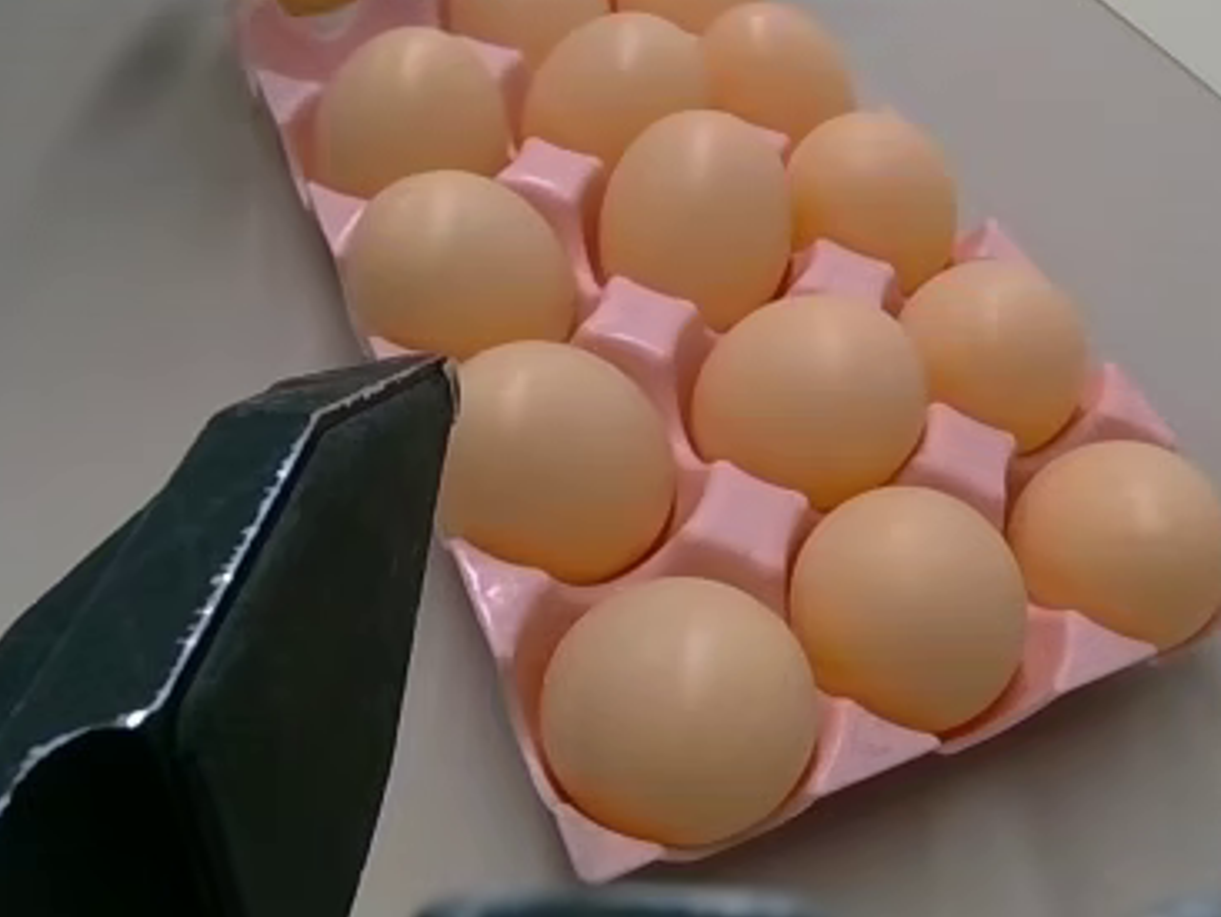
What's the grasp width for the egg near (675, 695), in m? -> 0.042 m
